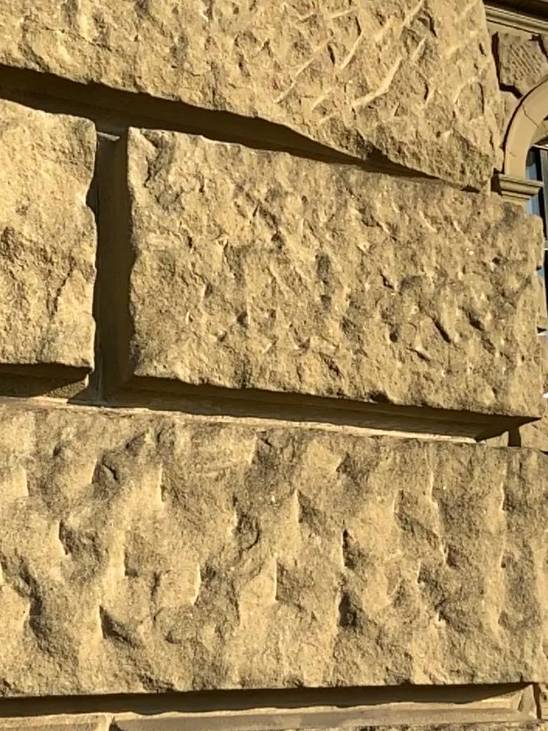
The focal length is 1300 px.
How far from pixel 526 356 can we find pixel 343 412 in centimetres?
43

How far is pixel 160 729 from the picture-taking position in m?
1.99

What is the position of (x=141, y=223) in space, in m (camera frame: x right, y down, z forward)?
(-0.22, -0.24, 2.19)

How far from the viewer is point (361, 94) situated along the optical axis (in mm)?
2531

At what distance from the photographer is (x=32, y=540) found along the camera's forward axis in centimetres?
193

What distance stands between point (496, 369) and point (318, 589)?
1.91ft

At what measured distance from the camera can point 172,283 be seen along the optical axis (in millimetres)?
2188

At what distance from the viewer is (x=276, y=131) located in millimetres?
2402

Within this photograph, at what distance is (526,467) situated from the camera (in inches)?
92.9

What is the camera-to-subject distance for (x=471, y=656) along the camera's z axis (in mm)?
2211

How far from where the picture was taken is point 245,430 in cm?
215

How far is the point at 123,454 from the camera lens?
2041 mm

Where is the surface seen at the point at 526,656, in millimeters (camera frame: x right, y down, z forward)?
(444, 512, 2242)

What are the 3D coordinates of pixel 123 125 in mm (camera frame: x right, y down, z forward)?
(-255, -407, 2252)
